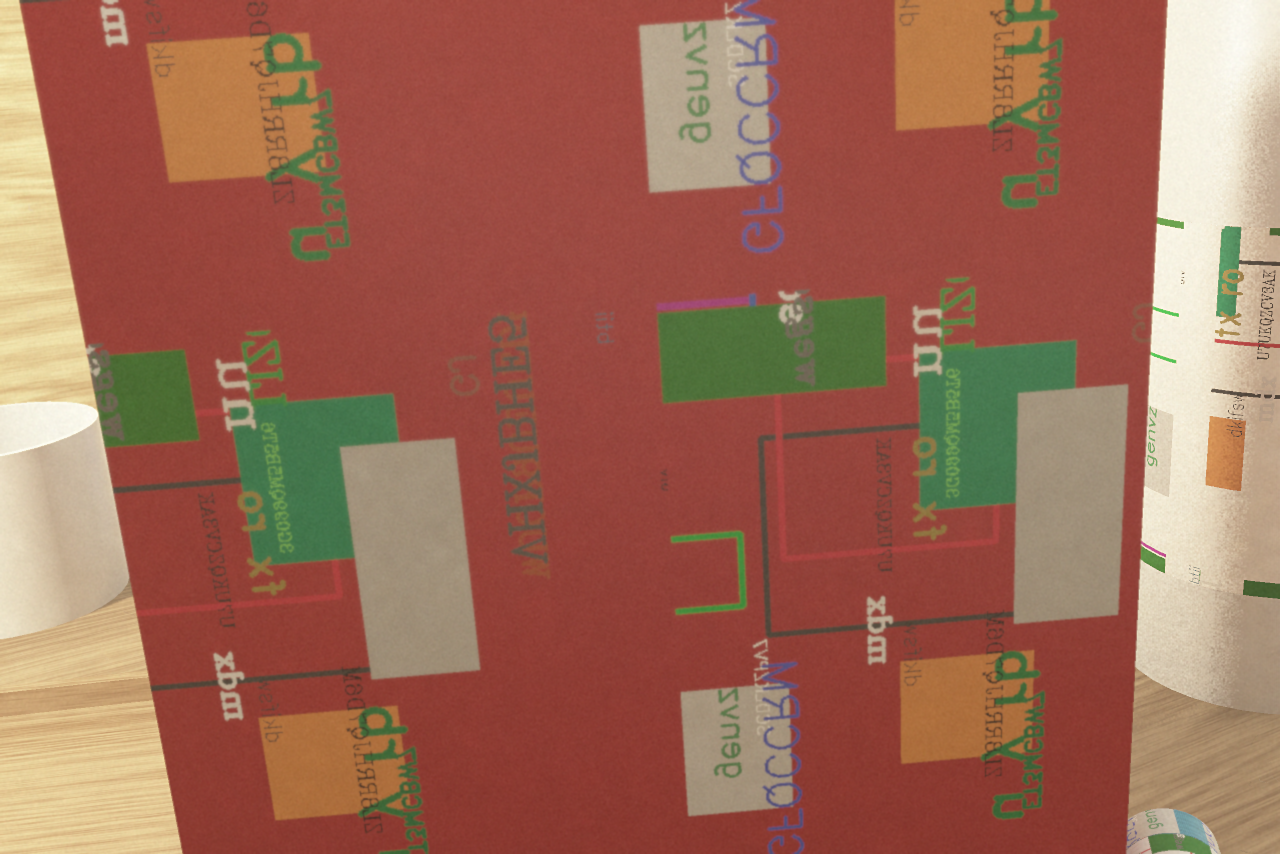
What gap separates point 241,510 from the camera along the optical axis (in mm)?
257

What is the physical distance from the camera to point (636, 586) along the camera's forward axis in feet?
0.876

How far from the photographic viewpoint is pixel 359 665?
0.881 ft

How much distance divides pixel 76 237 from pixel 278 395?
0.148 feet

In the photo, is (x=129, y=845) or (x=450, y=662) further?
(x=129, y=845)

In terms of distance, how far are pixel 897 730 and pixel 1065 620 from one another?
0.042 metres

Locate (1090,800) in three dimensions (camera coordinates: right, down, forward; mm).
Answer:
(97, 81, 288)

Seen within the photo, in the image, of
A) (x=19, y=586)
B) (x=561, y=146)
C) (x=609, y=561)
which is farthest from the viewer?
(x=19, y=586)

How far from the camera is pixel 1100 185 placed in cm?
24.9

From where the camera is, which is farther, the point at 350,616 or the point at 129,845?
the point at 129,845

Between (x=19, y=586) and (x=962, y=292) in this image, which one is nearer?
(x=962, y=292)

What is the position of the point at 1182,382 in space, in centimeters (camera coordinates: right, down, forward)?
(16.9, -1.4, 41.5)

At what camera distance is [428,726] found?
0.273 metres

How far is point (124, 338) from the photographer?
0.247 meters

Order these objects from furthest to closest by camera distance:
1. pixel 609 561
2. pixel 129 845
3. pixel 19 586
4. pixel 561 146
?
pixel 19 586 → pixel 129 845 → pixel 609 561 → pixel 561 146

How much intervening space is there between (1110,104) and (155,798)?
1.113ft

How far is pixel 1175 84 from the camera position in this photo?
39.7 cm

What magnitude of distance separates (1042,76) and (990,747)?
13.7 centimetres

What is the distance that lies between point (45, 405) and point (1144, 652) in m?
0.471

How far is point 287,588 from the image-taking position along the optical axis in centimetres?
26.3

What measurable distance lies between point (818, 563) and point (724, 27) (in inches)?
4.14

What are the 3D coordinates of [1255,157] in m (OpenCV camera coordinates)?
(0.176, -0.077, 0.381)

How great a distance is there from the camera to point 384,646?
0.878 feet
